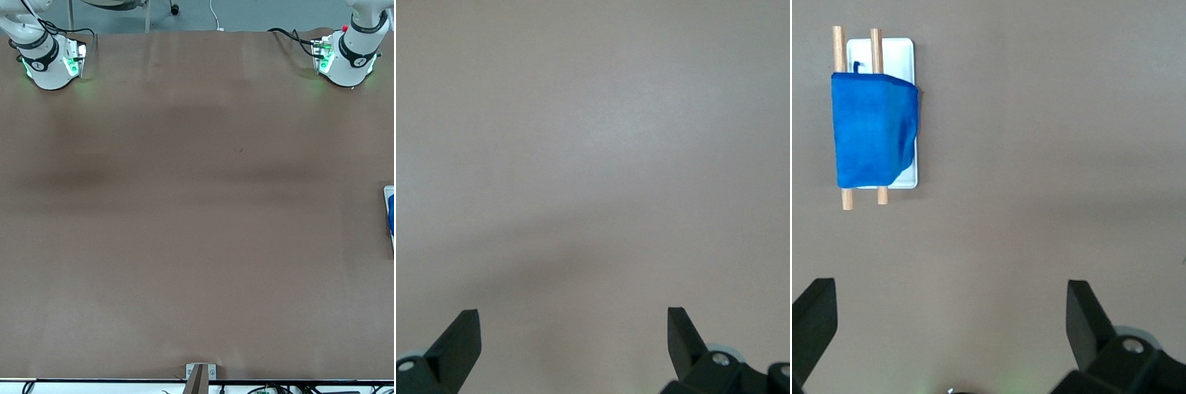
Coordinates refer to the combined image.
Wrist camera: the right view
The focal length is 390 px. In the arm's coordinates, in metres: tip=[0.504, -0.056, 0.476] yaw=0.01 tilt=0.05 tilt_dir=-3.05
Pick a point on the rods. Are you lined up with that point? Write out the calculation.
Rods: pixel (839, 45)
Spot straight below the gripper: (984, 166)
Gap right in the image ≈ -0.181 m
Gap up in the image ≈ 0.176 m
Image right, in the arm's axes = (cos(yaw), sin(yaw)) = (cos(0.01), sin(0.01)) = (1.000, 0.010)
Image up, in the arm's axes = (-sin(yaw), cos(yaw)) = (-0.010, 1.000)
Move = gap right × image right + gap up × image up = -0.181 × (1.000, 0.010) + 0.176 × (-0.010, 1.000) = (-0.183, 0.174) m
New position = tip + move = (0.504, -0.056) + (-0.183, 0.174) = (0.321, 0.118) m
Distance to move = √((-0.183)² + 0.174²) = 0.253 m
Lined up (within 0.02 m)? 0.253 ≥ 0.02, so no
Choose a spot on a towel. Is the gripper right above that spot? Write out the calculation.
Towel: pixel (873, 130)
Spot straight below the gripper: (984, 166)
Gap right in the image ≈ -0.145 m
Gap up in the image ≈ 0.064 m
Image right, in the arm's axes = (cos(yaw), sin(yaw)) = (cos(0.01), sin(0.01)) = (1.000, 0.010)
Image up, in the arm's axes = (-sin(yaw), cos(yaw)) = (-0.010, 1.000)
Move = gap right × image right + gap up × image up = -0.145 × (1.000, 0.010) + 0.064 × (-0.010, 1.000) = (-0.146, 0.063) m
New position = tip + move = (0.504, -0.056) + (-0.146, 0.063) = (0.358, 0.007) m
Distance to move = √((-0.146)² + 0.063²) = 0.159 m
Lined up (within 0.02 m)? 0.159 ≥ 0.02, so no
